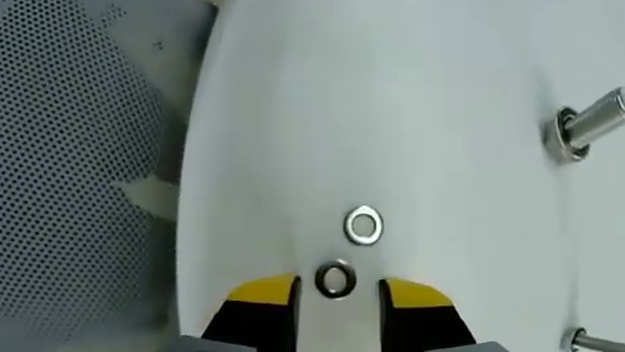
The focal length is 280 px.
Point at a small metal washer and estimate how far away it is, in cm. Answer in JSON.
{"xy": [363, 211], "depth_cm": 13.0}
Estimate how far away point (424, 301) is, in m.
0.081
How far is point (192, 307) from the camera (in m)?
0.117
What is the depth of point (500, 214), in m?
0.128
